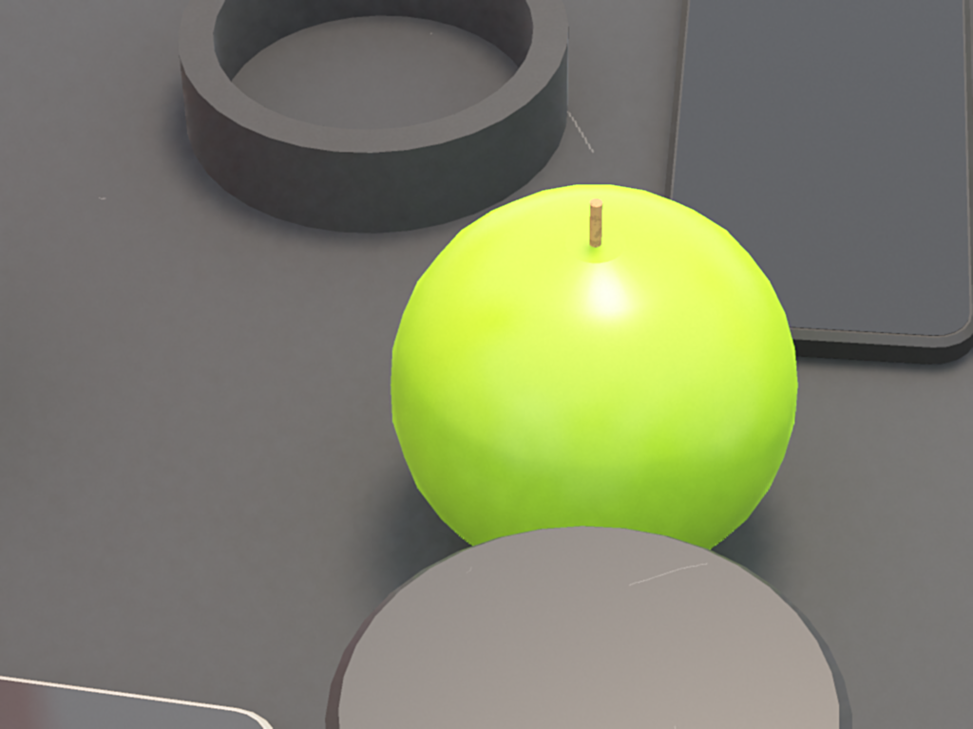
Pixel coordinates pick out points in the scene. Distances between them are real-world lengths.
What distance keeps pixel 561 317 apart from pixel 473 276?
2.2 cm

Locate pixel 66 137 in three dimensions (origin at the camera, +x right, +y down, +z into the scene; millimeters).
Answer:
(-101, -55, 709)

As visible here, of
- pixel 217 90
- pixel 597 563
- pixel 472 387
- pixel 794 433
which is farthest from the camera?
pixel 217 90

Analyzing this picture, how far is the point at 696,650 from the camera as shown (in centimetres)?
42.1

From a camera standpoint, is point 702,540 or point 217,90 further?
point 217,90

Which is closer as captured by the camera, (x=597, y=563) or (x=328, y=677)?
(x=597, y=563)

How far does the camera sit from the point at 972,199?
0.68m

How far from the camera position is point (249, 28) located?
72.4cm

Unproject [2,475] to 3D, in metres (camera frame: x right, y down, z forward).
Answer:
(-0.103, 0.023, 0.625)

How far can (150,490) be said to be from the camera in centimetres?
62.2

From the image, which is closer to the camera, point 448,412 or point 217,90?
point 448,412

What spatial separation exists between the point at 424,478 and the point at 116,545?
75mm

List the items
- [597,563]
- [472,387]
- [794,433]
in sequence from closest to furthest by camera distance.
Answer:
[597,563]
[472,387]
[794,433]

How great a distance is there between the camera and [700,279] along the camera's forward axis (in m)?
0.56

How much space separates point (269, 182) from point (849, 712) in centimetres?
29.7

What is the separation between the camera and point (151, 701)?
568 millimetres

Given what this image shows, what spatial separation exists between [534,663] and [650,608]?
0.78 inches

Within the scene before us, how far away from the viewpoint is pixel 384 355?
651 mm

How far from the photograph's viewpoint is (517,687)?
16.40 inches

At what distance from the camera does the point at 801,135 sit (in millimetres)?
692

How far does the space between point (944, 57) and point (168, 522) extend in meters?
0.23

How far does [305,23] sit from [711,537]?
22.2 centimetres

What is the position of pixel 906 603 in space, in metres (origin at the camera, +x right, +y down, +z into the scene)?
(0.085, 0.048, 0.595)
